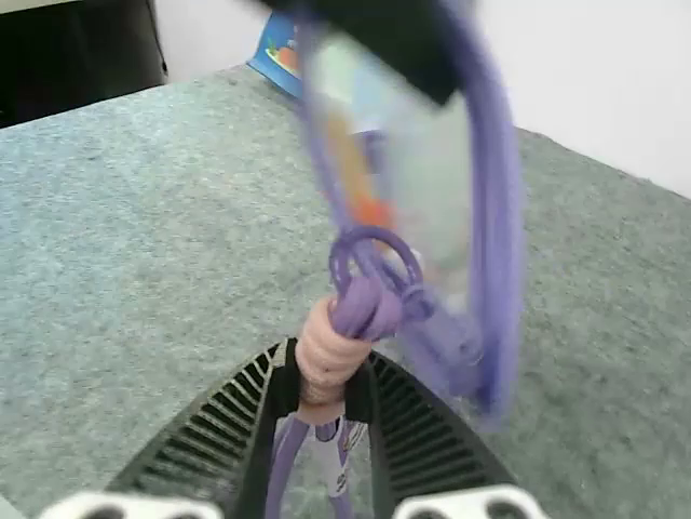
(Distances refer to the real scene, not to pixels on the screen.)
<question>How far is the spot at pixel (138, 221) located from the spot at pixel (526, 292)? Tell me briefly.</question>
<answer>Close to 0.299 metres.</answer>
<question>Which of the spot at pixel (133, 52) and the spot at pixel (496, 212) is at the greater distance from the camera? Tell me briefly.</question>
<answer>It would be the spot at pixel (133, 52).</answer>
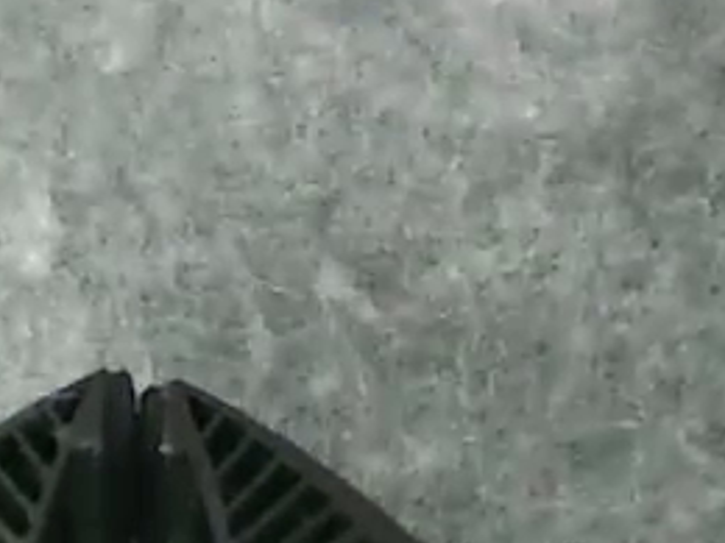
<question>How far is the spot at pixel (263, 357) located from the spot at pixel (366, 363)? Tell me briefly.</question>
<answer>Close to 0.012 metres.</answer>
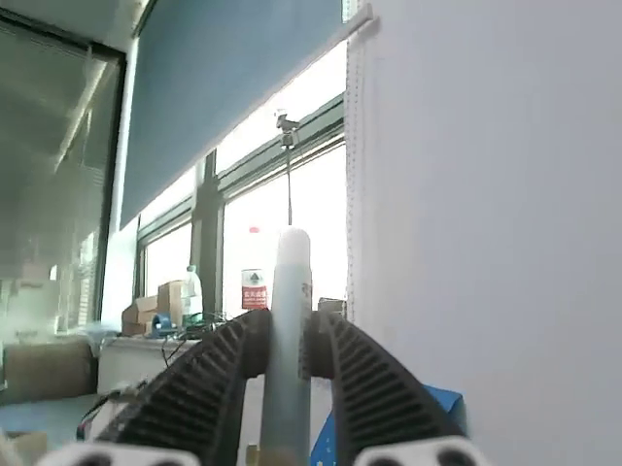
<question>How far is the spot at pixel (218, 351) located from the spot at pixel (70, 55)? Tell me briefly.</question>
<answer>Close to 2.904 metres.</answer>
